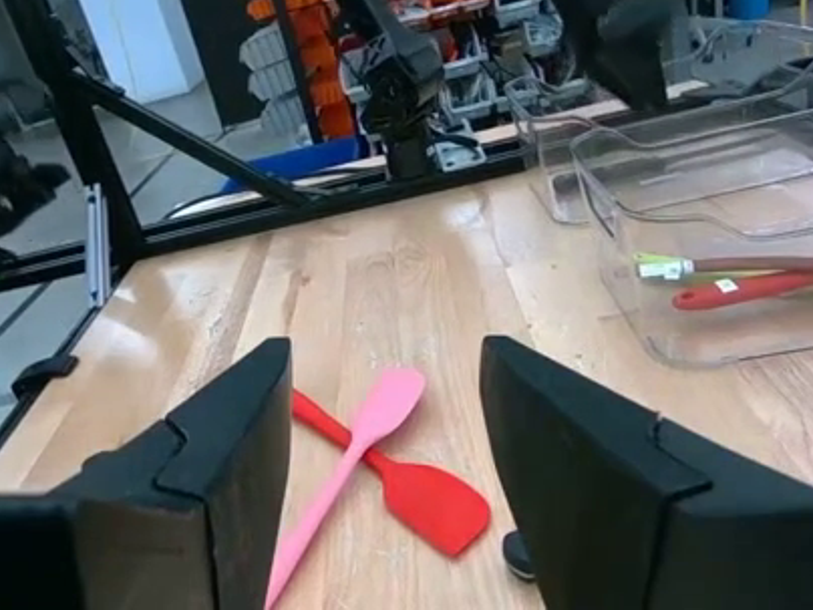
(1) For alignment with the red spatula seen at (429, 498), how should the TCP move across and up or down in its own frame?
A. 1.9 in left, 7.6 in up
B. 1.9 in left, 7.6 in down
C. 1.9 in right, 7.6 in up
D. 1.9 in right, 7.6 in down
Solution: D
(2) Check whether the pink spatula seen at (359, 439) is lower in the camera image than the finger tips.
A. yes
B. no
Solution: A
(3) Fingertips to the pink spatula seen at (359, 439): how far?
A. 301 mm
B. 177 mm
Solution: A
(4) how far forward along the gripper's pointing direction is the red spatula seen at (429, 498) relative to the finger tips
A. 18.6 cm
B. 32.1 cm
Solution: A
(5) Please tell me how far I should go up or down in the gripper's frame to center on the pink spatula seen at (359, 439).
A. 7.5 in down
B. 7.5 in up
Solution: A
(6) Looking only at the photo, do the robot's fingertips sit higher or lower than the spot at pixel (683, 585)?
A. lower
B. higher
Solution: B
